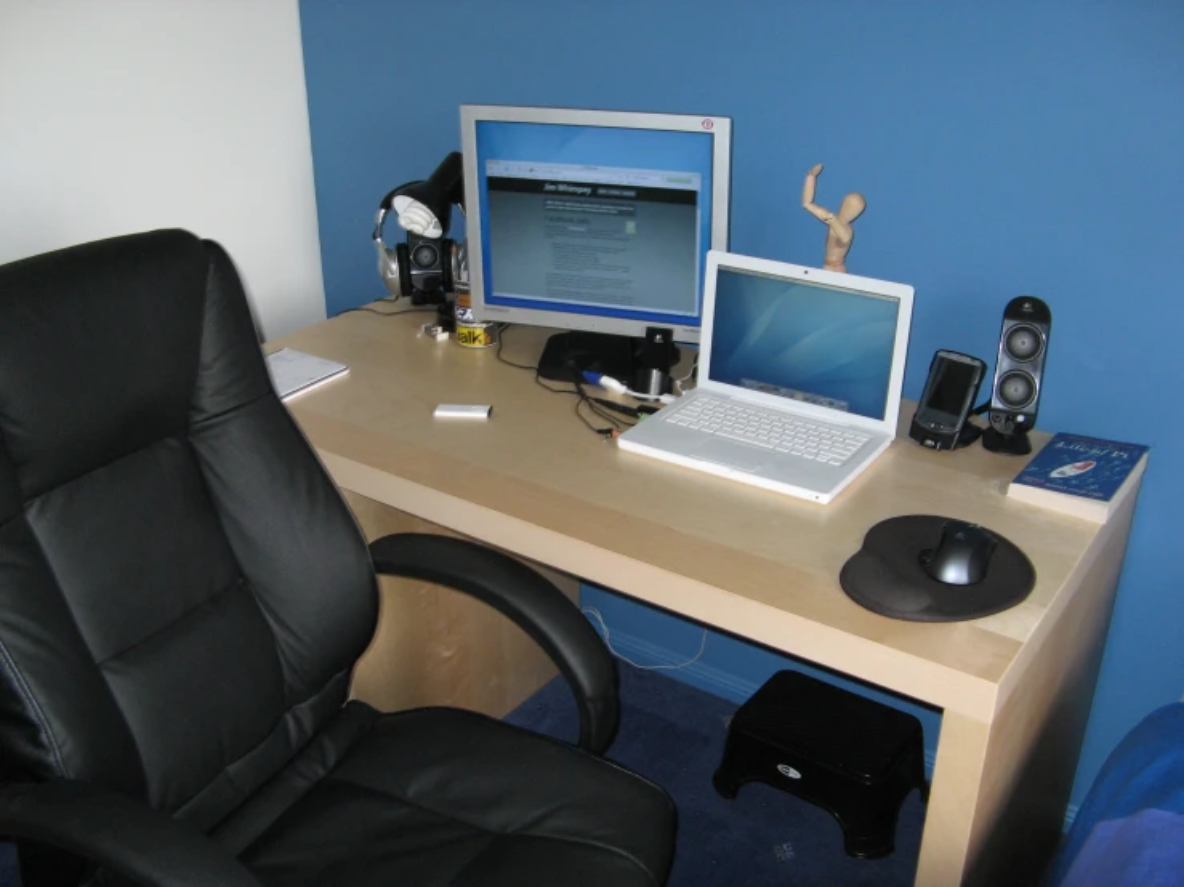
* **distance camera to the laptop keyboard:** 2.13 m.
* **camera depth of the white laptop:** 2.17 m.
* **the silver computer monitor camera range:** 2.27 m.
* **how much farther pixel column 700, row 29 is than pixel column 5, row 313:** 0.64 m.
